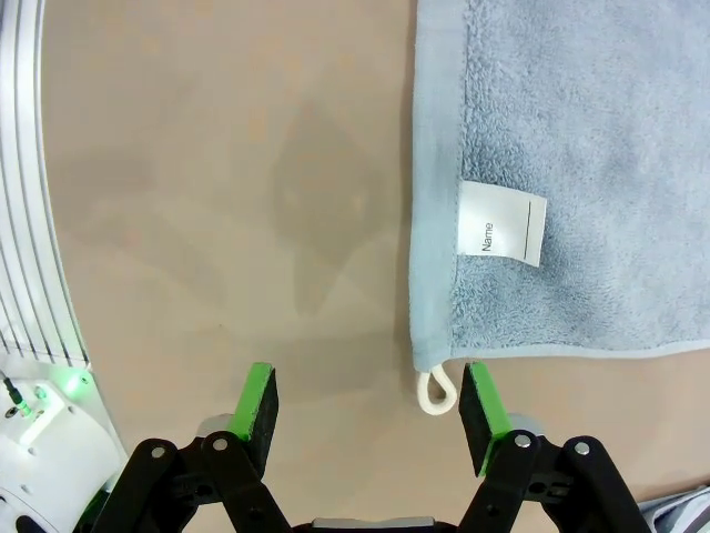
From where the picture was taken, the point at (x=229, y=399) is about eight inches away.
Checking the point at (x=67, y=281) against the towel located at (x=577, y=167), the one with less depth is the towel located at (x=577, y=167).
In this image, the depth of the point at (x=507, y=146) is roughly six inches.
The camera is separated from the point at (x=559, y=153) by six inches.
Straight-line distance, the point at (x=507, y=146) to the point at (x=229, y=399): seven inches.
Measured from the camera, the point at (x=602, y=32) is five inches away.
